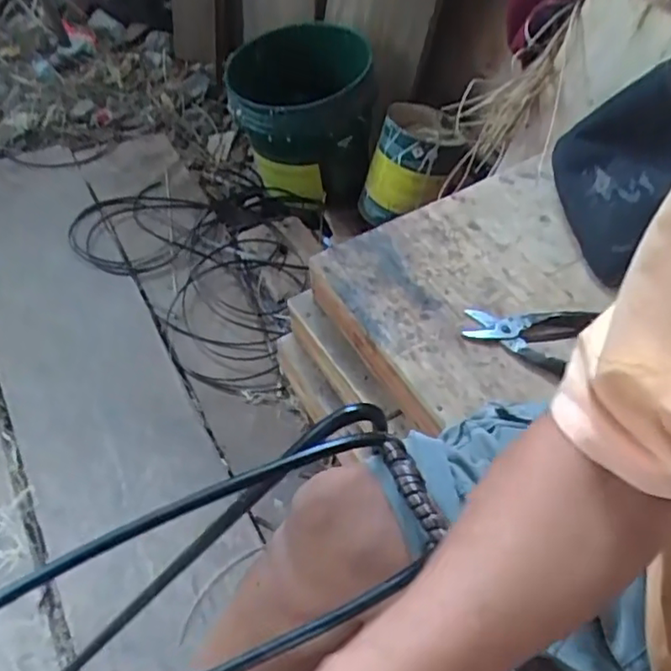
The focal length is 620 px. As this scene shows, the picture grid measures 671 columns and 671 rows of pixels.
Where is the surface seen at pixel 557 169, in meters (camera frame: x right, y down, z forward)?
(0.271, -0.203, 0.754)

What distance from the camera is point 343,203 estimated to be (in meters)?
1.38

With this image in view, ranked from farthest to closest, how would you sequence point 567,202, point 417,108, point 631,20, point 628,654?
point 417,108 → point 631,20 → point 567,202 → point 628,654

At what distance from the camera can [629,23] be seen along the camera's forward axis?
0.81m

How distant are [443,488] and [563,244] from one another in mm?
417

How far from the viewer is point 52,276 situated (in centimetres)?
109.8

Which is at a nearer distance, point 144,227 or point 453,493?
point 453,493

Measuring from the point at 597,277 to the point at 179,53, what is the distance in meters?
1.49

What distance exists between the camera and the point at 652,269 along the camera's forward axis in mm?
267

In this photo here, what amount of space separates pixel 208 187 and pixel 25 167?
1.304 feet

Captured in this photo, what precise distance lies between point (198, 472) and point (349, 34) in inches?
35.28

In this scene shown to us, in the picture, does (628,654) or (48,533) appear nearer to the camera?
(628,654)

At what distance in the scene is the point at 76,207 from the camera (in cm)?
122.5

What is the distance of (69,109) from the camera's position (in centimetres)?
166.1

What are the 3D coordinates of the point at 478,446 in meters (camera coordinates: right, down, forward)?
(0.109, 0.084, 0.467)

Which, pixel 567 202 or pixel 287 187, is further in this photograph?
pixel 287 187

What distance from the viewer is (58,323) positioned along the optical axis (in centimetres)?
102.1

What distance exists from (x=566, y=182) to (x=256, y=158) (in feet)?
2.96

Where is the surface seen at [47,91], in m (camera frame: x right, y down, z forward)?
(-0.806, -0.684, 1.725)

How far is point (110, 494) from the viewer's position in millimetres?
861

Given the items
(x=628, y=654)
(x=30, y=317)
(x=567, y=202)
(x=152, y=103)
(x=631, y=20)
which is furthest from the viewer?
(x=152, y=103)

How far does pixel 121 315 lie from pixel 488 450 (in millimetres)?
771

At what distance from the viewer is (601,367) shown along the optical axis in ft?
0.91
